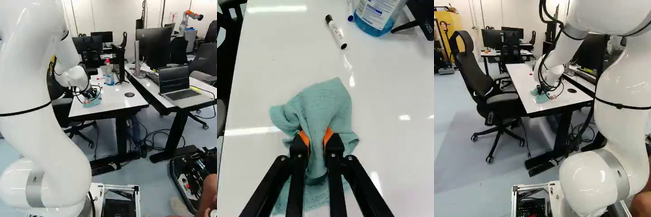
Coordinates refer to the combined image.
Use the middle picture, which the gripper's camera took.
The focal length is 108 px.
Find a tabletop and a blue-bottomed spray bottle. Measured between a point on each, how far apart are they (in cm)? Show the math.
Tabletop: at (266, 58), depth ≈ 26.6 cm
Blue-bottomed spray bottle: at (377, 16), depth ≈ 25.5 cm
Difference across the image ≈ 28.9 cm
Depth difference = 26.6 − 25.5 = 1.1 cm
Distance = √(difference across the image² + depth difference²) = √(28.9² + 1.1²) = 28.9 cm
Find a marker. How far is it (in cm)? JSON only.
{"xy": [336, 32], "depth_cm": 28.2}
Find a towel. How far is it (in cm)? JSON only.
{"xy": [322, 105], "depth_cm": 14.4}
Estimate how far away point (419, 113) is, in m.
0.227
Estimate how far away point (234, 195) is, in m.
0.174
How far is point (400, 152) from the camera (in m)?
0.201
